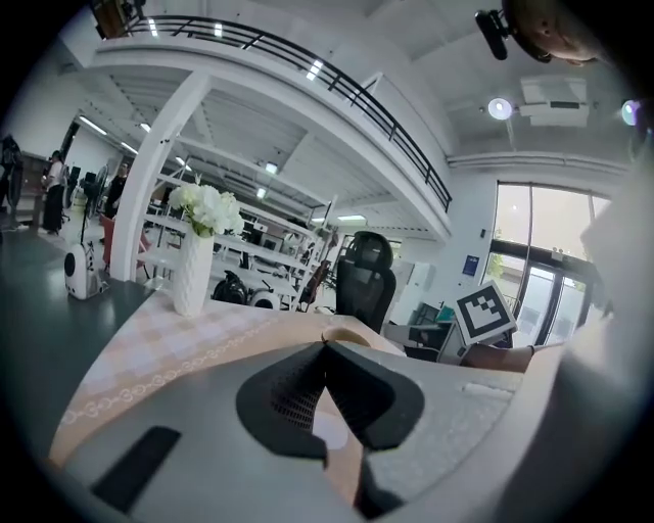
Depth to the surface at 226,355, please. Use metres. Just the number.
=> 0.219
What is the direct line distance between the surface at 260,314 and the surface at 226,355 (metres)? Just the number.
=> 0.192
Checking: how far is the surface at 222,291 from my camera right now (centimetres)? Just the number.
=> 130.0
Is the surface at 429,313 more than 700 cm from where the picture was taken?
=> no
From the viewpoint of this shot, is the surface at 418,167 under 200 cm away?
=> no
